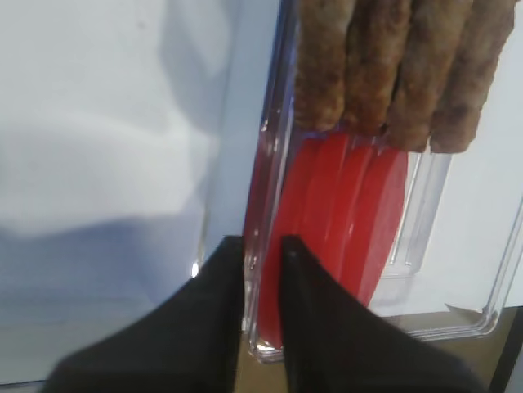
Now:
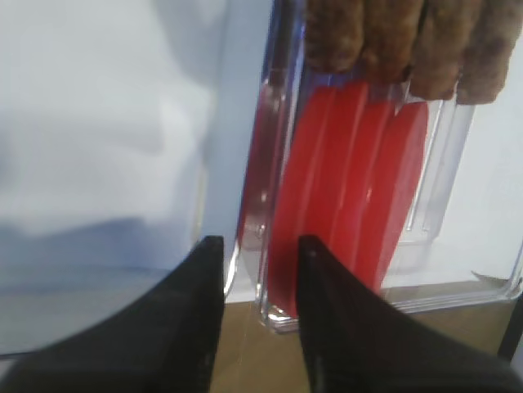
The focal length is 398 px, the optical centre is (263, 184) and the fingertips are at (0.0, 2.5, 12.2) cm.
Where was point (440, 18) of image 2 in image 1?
[411, 90]
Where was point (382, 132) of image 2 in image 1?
[363, 176]
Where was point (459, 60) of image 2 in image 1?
[429, 122]
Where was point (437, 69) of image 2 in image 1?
[410, 128]
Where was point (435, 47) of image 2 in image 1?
[407, 112]
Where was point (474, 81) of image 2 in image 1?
[445, 137]
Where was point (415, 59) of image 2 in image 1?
[390, 120]
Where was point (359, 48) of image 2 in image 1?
[340, 114]
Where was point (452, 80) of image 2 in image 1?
[424, 137]
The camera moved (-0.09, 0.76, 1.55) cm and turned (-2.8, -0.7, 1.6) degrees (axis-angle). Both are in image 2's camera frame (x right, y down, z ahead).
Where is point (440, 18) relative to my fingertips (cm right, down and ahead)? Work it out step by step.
In image 1: (411, 90)
Lens distortion: small
Corrected for the turn = (411, 90) rotated by (2.8, 0.7, -1.6) degrees = (416, 64)
Shift in y = 64 - 18 = 46 px
Pixels from centre = 64 - 184 = -120 px
Depth = (focal length × move down - pixels from centre × move ahead) / shift = (398 × 0.76 - (-120) × 1.55) / 46 = (302.48 - (-186)) / 46 = 488.48 / 46 = 10.6 cm
Right of the camera = (x - centre x) × depth / focal length = (440 - 263) × 10.6 / 398 = 4.7 cm
Down from the camera = (y - centre y) × depth / focal length = (18 - 184) × 10.6 / 398 = -4.4 cm
From the fingertips = (right, down, depth) - fingertips = (4.7, -4.4, 10.6) - (0.0, 2.5, 12.2) = (4.7, -6.9, -1.6) cm
Is that point where the fingertips would close? no
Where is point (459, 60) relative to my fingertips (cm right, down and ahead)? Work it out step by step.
In image 1: (429, 122)
Lens distortion: small
Corrected for the turn = (429, 122) rotated by (2.8, 0.7, -1.6) degrees = (434, 97)
Shift in y = 97 - 60 = 37 px
Pixels from centre = 97 - 184 = -87 px
Depth = (focal length × move down - pixels from centre × move ahead) / shift = (398 × 0.76 - (-87) × 1.55) / 37 = (302.48 - (-134.85)) / 37 = 437.33 / 37 = 11.8 cm
Right of the camera = (x - centre x) × depth / focal length = (459 - 263) × 11.8 / 398 = 5.8 cm
Down from the camera = (y - centre y) × depth / focal length = (60 - 184) × 11.8 / 398 = -3.7 cm
From the fingertips = (right, down, depth) - fingertips = (5.8, -3.7, 11.8) - (0.0, 2.5, 12.2) = (5.8, -6.2, -0.4) cm
Is that point where the fingertips would close? no
